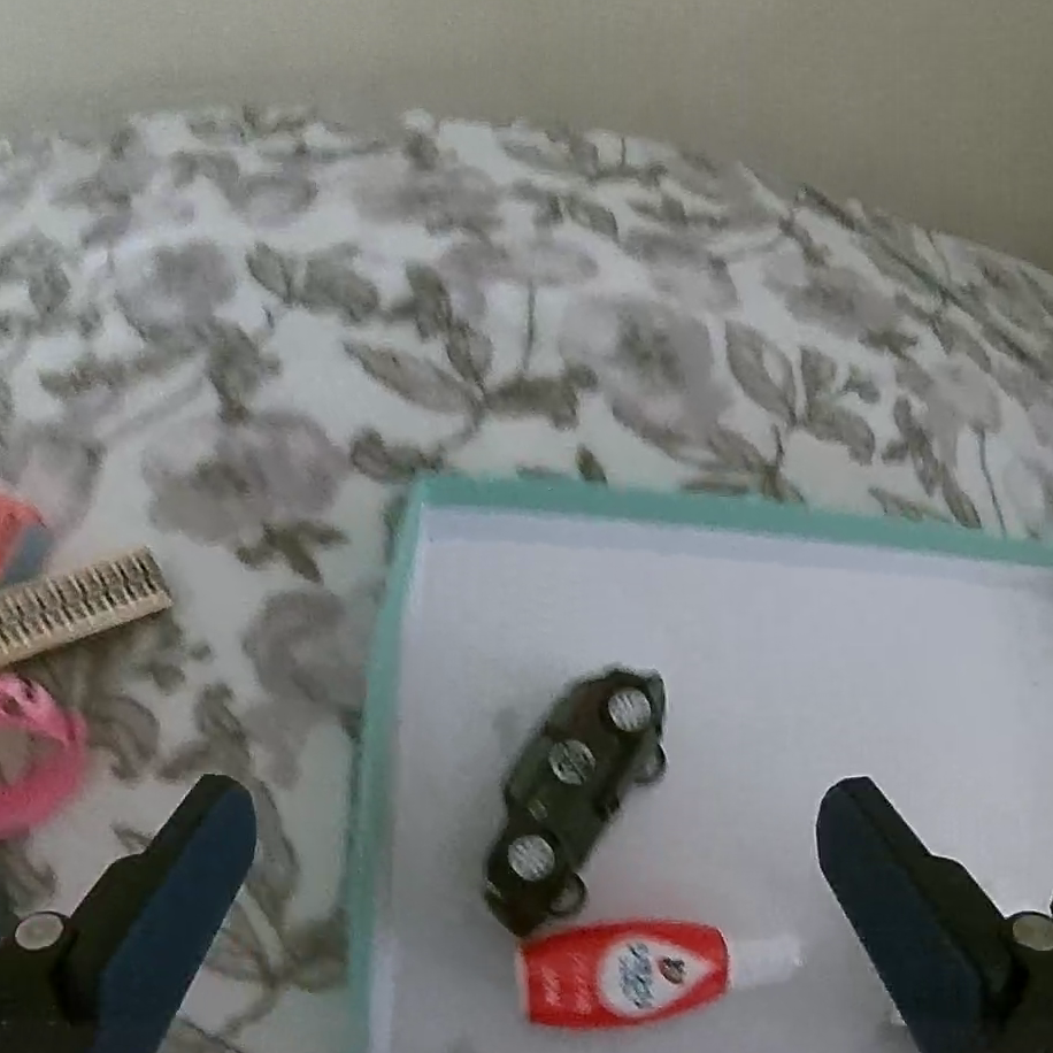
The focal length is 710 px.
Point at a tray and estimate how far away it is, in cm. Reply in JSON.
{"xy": [369, 717], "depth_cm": 16.7}
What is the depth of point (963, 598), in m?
0.24
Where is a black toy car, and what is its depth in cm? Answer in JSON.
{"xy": [576, 798], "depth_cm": 16.2}
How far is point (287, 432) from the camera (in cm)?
24.2
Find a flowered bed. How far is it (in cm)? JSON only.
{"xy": [329, 304], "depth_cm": 27.3}
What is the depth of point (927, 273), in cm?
34.6
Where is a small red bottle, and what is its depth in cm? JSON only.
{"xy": [628, 973], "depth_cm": 15.1}
